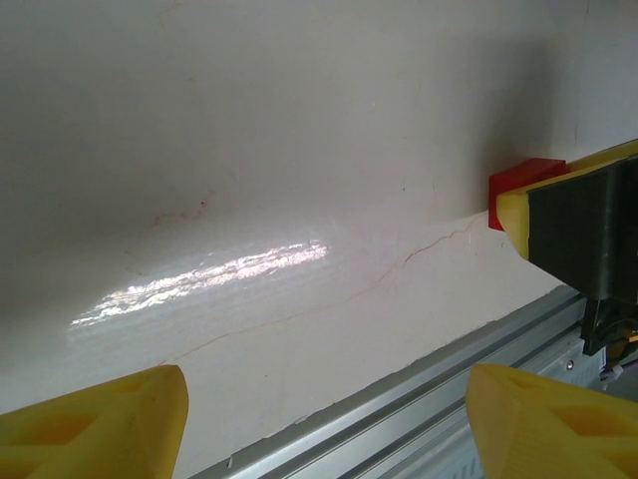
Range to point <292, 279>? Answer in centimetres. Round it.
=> 16
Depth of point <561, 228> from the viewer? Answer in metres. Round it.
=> 0.17
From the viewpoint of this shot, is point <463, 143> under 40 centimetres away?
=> yes
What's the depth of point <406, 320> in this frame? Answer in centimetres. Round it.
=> 21
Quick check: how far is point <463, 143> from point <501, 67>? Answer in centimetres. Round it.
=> 5
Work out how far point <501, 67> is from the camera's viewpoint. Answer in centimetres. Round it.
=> 20
